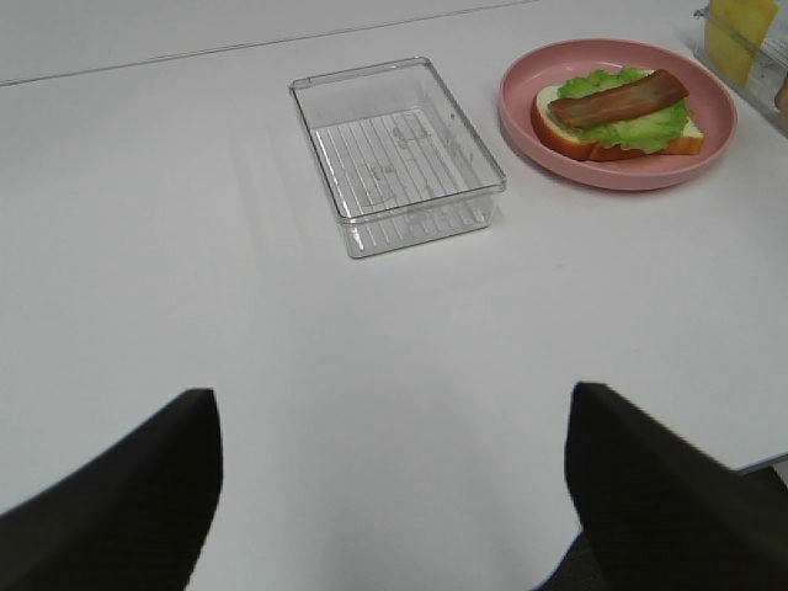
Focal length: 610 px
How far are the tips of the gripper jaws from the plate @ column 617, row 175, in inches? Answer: 17.2 inches
